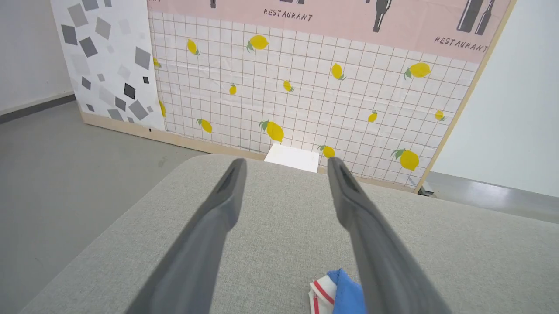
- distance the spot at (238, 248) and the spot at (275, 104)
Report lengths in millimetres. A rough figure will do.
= 709
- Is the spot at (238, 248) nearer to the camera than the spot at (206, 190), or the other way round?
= spot at (238, 248)
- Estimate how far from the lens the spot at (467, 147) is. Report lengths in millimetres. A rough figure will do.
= 1003
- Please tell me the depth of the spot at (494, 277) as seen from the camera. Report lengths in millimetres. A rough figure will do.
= 274
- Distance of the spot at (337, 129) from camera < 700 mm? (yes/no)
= No.
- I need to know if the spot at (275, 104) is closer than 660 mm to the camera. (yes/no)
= No.
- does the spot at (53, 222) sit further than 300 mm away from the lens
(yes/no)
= Yes.
